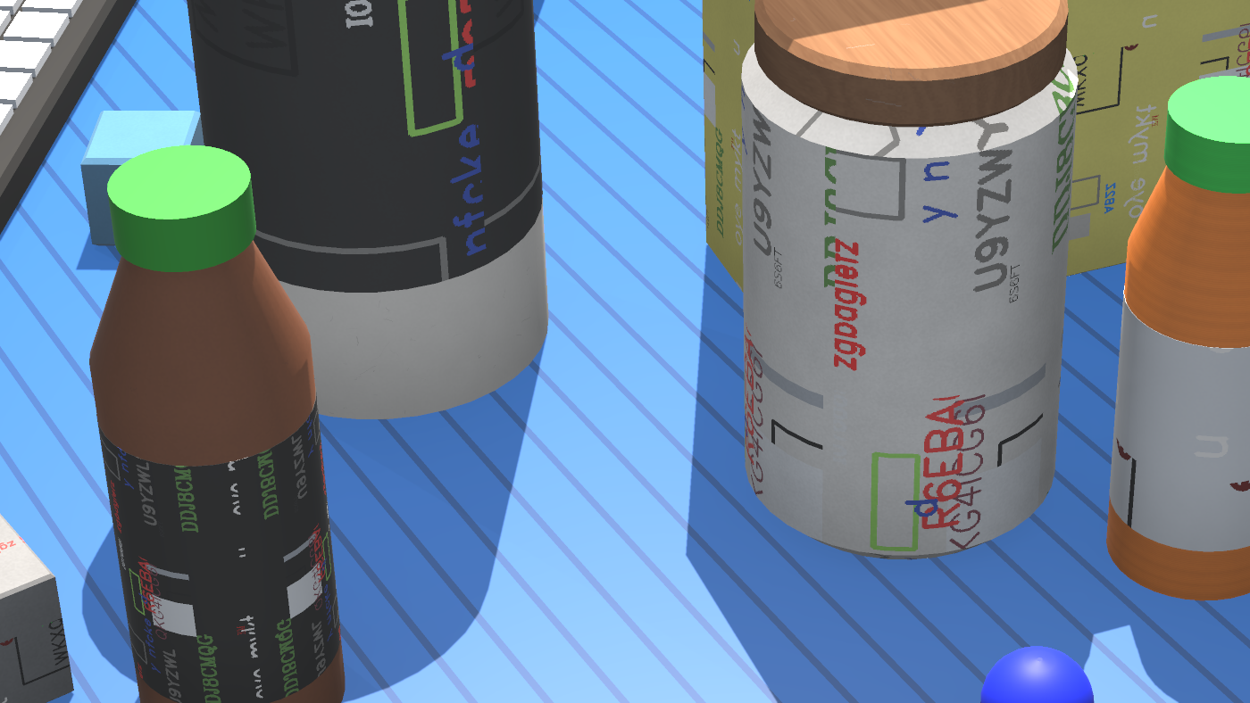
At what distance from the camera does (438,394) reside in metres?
0.84

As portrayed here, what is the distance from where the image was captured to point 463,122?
796 millimetres

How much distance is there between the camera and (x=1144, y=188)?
0.88 meters

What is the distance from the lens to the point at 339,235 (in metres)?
0.81

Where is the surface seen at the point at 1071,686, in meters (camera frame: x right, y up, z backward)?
(0.099, -0.074, -0.707)

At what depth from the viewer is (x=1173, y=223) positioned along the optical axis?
0.72 meters

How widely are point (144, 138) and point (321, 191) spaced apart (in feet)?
0.40

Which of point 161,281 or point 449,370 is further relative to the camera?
point 449,370

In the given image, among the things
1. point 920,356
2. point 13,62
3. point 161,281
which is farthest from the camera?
point 13,62

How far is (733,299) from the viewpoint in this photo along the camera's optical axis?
2.885ft

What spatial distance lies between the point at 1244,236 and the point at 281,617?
0.760 feet

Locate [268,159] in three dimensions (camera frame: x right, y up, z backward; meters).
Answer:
(-0.090, 0.048, -0.799)

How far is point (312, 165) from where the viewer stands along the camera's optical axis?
79.4 centimetres

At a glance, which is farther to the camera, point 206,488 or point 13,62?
point 13,62

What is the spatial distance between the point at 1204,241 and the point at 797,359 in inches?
3.97

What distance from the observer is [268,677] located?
71.7 centimetres

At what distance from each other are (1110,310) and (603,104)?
18.3 cm
